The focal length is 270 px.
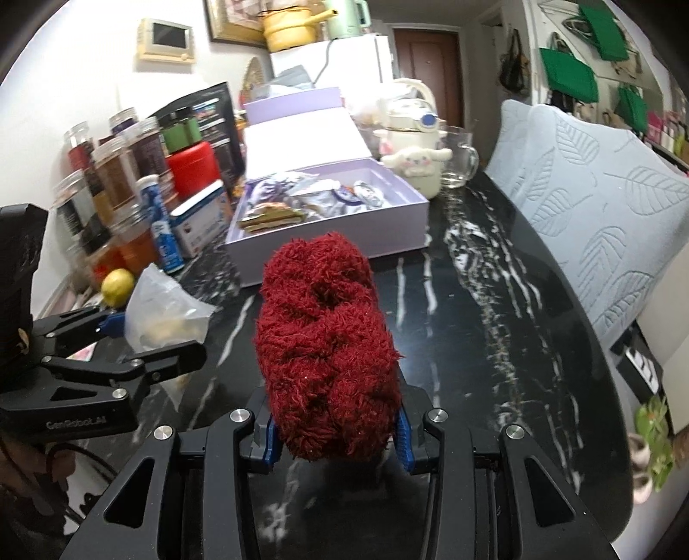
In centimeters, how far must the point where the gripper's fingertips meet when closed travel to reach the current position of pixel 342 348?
5.4

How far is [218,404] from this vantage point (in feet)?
0.606

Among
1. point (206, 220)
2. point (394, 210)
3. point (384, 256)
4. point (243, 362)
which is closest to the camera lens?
point (243, 362)

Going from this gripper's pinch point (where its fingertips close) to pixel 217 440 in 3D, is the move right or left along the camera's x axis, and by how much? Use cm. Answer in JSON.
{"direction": "left", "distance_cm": 3.7}

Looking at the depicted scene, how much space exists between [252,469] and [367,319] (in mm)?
60

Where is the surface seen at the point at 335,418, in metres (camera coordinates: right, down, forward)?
(-0.001, 0.035, 0.069)

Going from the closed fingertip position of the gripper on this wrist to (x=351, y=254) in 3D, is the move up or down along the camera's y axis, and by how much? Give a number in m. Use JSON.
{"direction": "up", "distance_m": 0.052}

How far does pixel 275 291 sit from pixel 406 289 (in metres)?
0.178

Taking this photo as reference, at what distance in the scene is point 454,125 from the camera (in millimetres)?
3027

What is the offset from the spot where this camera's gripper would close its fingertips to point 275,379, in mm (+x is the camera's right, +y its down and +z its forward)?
(-20, -11, -54)

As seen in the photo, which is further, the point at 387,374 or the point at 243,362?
the point at 243,362

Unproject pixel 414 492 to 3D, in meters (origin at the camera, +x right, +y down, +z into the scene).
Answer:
(0.045, 0.120, 0.123)

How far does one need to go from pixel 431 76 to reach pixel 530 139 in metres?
3.588

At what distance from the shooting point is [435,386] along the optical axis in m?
0.176

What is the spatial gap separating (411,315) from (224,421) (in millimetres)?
187

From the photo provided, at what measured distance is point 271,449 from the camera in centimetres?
6.8

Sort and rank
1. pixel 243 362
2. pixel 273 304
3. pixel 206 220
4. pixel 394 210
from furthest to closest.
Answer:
pixel 206 220
pixel 394 210
pixel 243 362
pixel 273 304

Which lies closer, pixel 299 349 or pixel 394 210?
pixel 299 349

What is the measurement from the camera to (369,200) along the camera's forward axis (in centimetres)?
35.8

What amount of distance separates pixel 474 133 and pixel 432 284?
377.9 centimetres

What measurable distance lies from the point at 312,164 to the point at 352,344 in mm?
418

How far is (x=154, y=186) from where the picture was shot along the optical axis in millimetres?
285

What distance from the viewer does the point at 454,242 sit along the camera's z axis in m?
0.303

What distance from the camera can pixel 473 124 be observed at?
273.7 centimetres

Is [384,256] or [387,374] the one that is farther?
[384,256]

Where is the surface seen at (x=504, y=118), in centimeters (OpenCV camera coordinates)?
(62.5, -66.6, 69.5)

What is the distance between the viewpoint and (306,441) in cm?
7.1
